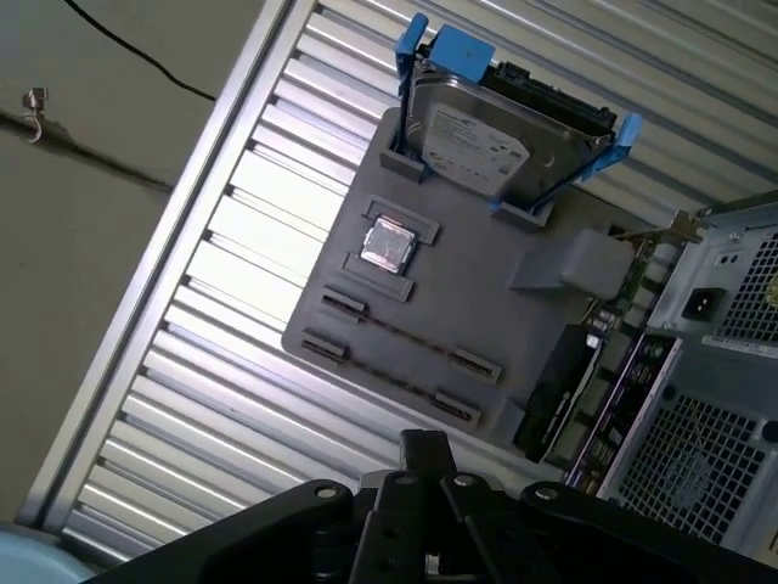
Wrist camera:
Please tell me the depth of the processor chip as seen from the camera. Give it in inches.
=> 14.0 in.
Determine whether the processor chip is narrower than 0.6 in.
=> No.
